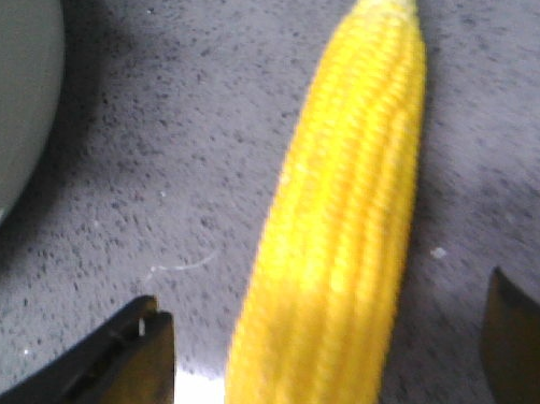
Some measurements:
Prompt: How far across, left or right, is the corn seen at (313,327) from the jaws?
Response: left: 0.003 m

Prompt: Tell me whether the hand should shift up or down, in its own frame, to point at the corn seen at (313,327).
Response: down

